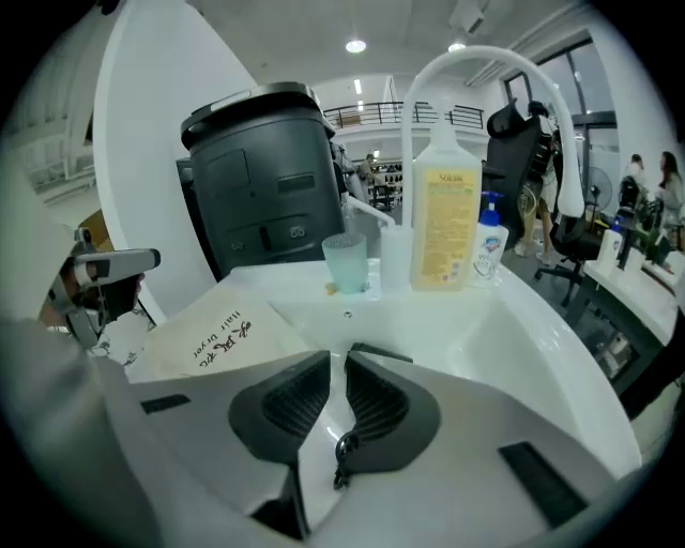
the point at (481, 177) depth from viewpoint (centimetres) ... 15.8
yellow soap bottle visible ... Yes
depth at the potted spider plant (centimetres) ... Not in this picture
